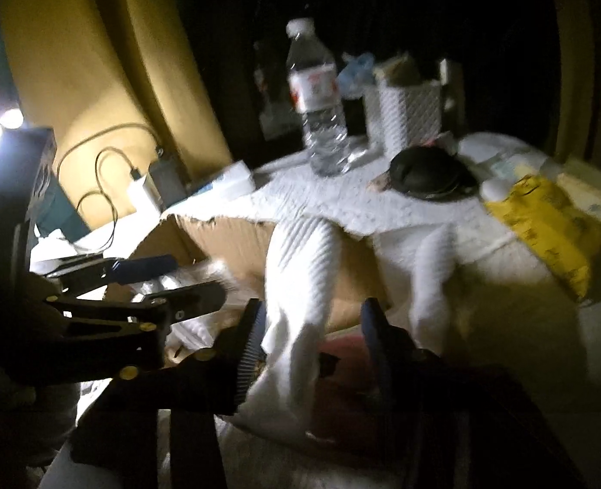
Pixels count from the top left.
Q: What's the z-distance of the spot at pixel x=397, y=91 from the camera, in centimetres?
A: 29.4
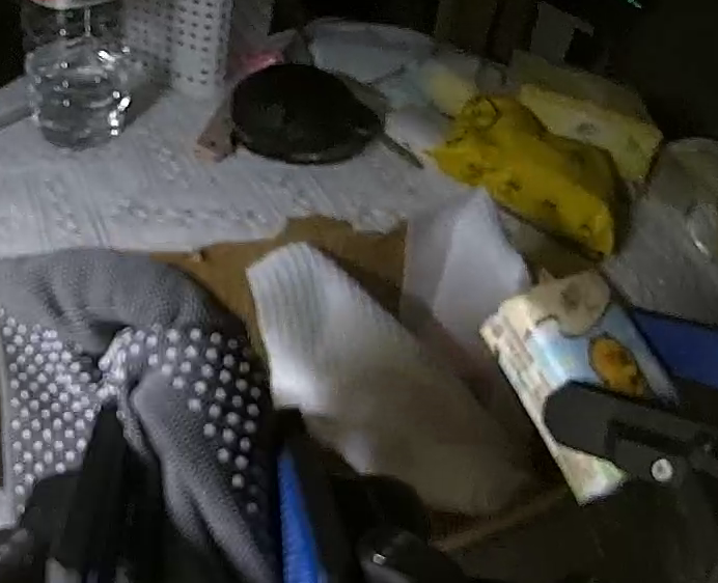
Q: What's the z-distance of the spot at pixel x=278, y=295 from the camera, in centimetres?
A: 24.6
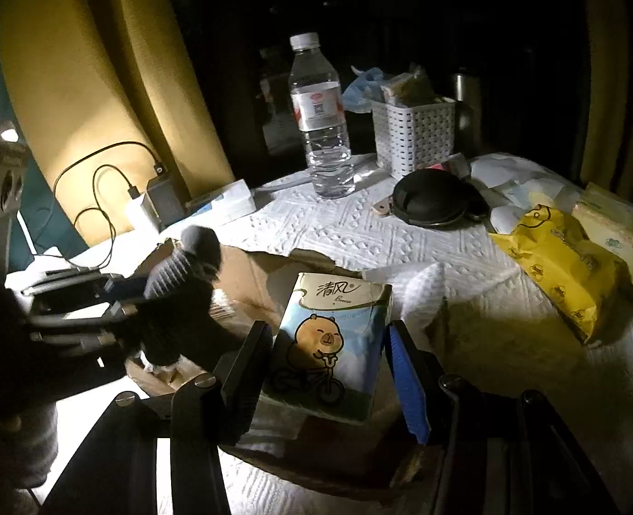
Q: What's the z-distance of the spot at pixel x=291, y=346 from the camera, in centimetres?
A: 11.2
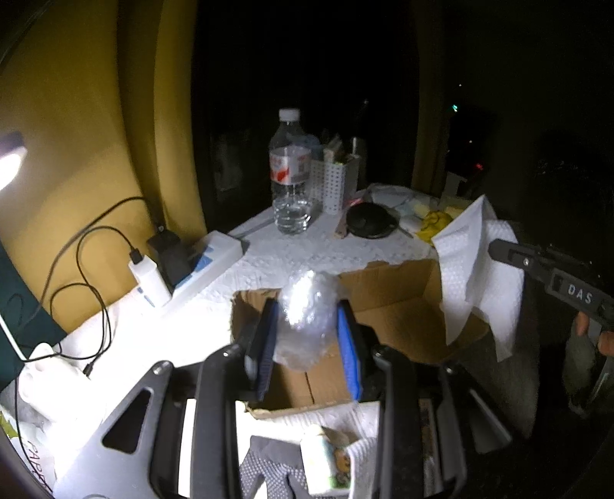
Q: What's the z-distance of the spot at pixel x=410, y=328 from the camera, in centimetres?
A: 27.0
